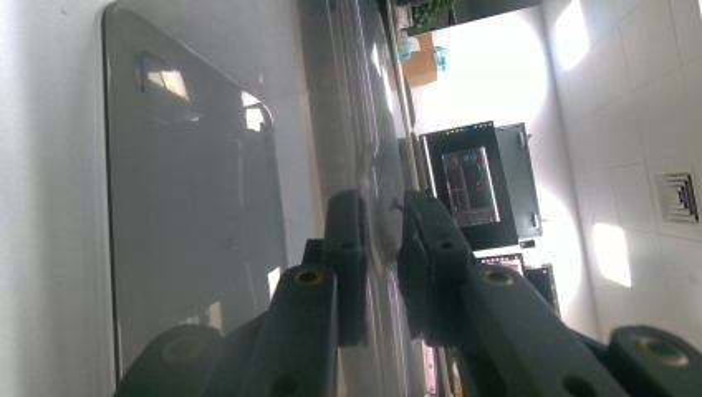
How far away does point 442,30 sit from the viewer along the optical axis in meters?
4.120

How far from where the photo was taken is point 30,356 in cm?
10.8

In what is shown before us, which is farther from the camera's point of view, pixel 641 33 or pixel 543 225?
pixel 543 225

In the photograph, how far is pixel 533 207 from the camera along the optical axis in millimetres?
3985

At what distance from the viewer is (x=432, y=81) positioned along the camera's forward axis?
4139 millimetres

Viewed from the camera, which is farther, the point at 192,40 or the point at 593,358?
the point at 192,40

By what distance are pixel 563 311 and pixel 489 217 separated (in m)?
2.988

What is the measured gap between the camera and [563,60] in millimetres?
3631

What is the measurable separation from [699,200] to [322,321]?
3206mm

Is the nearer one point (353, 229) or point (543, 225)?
point (353, 229)

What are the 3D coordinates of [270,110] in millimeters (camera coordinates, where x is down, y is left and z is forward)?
(-75, 68, 306)

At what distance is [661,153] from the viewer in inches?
100.49

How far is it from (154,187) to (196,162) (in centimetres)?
3.6

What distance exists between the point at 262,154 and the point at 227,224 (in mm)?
79

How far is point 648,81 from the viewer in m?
2.563

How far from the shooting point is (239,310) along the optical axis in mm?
215

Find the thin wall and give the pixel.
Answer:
(375, 143)

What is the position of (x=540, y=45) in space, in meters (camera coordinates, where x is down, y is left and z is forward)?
(-1.657, -2.068, 3.883)
